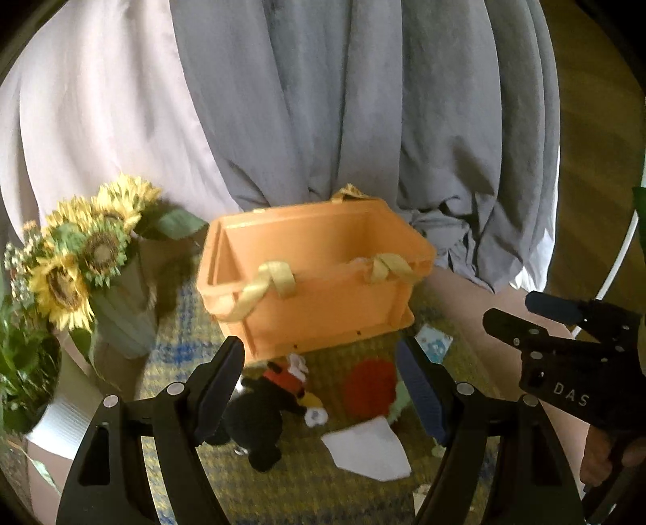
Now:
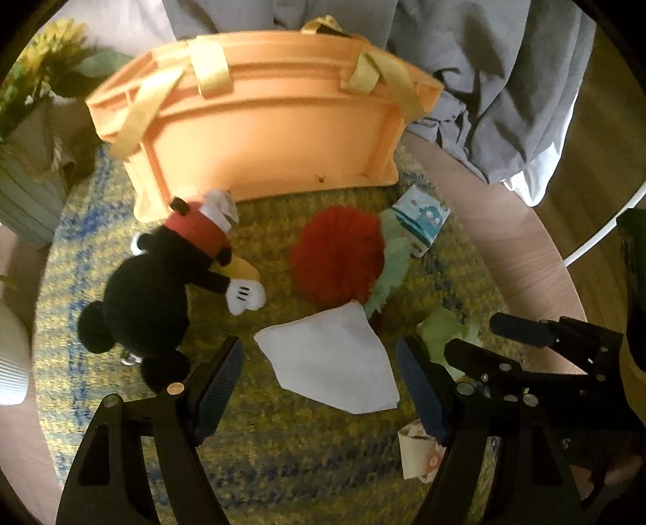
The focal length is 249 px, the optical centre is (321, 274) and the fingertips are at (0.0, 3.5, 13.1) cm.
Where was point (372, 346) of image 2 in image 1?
[392, 441]
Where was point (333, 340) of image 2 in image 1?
[368, 439]
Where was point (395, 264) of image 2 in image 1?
[403, 394]
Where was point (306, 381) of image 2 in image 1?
[351, 462]
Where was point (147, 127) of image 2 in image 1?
[246, 314]
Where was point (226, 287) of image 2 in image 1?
[305, 412]
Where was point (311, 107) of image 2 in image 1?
[347, 293]
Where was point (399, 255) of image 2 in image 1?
[405, 388]
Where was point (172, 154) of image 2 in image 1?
[258, 324]
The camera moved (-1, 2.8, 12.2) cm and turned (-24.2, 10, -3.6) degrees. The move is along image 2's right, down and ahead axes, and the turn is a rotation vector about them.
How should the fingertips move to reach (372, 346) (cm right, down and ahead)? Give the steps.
Same point in image 1: (392, 441)
Lens distortion: too large to triangulate
Estimated depth ≈ 15.3 cm
Right of the camera ≈ 3.3 cm
Down from the camera ≈ 4.6 cm
From the fingertips = (right, down, depth) - fingertips = (3.3, 4.6, 15.3) - (0.0, 3.5, 13.1) = (3.3, 1.1, 2.2) cm
Between the fingers? no
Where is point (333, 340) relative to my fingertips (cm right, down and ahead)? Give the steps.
Same point in image 1: (368, 439)
Lens distortion: too large to triangulate
Estimated depth ≈ 14.7 cm
Right of the camera = (x - centre x) × depth / focal length = (333 - 321) × 14.7 / 249 = 0.7 cm
Down from the camera = (y - centre y) × depth / focal length = (340 - 274) × 14.7 / 249 = 3.9 cm
From the fingertips = (right, down, depth) - fingertips = (0.7, 3.9, 14.7) - (0.0, 3.5, 13.1) = (0.7, 0.4, 1.6) cm
Between the fingers? maybe
